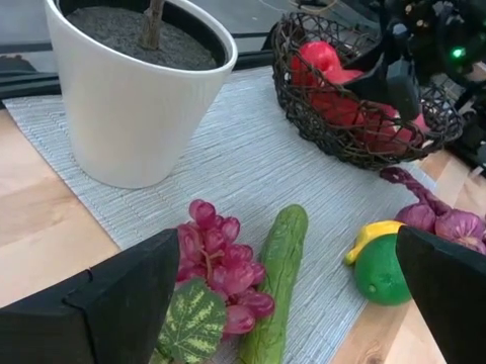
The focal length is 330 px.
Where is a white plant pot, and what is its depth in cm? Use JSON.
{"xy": [137, 102], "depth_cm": 21.9}
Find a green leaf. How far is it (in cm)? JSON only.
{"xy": [195, 317], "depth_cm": 19.4}
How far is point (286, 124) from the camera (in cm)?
48.7
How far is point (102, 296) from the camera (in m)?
0.064
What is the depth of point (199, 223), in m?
0.265
